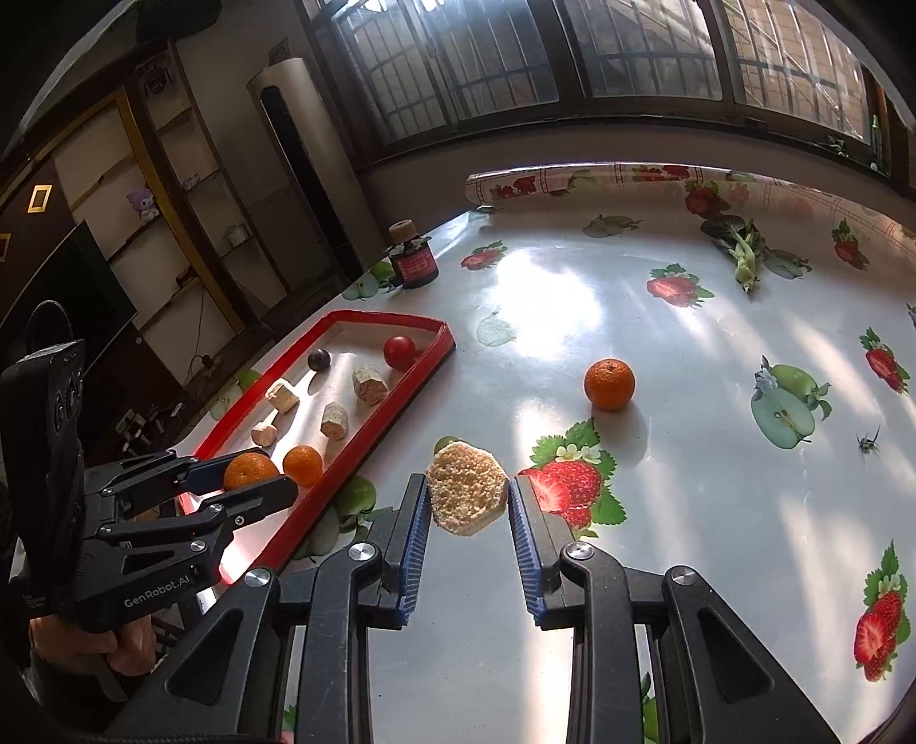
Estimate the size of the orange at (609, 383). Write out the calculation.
Actual span ≈ 3.6 cm
Opposite edges: (606, 410), (612, 358)
Span in pixels = √((612 − 606)² + (410 − 358)²) = 52 px
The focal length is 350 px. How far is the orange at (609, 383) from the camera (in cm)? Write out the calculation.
Distance = focal length × actual span ÷ span in pixels = 350 × 3.6 ÷ 52 = 24.2 cm
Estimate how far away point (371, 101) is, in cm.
156.5
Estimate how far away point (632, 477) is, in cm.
20.0
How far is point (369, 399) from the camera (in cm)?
31.4
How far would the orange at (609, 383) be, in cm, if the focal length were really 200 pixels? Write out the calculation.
Distance = focal length × actual span ÷ span in pixels = 200 × 3.6 ÷ 52 = 13.8 cm
